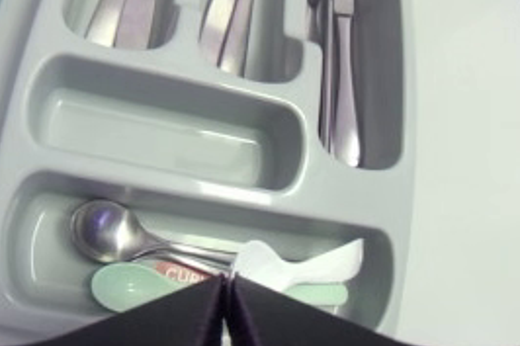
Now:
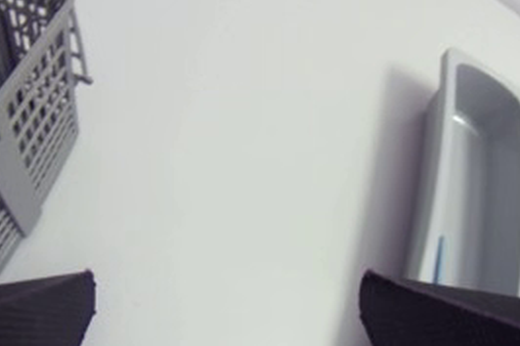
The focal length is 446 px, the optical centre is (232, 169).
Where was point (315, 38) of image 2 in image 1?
out of view
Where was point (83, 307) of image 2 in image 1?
on the gripper
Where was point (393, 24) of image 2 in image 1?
out of view
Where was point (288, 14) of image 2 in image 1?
out of view
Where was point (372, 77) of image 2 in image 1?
out of view
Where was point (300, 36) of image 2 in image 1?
out of view
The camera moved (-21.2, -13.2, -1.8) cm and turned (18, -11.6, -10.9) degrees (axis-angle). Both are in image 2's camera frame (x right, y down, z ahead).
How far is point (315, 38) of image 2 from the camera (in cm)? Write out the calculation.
In image 1: out of view, so can't triangulate
Depth by eye: about 37.8 cm
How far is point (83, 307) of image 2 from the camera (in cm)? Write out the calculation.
In image 1: it moves with the camera, so can't triangulate
Depth by eye: about 9.5 cm
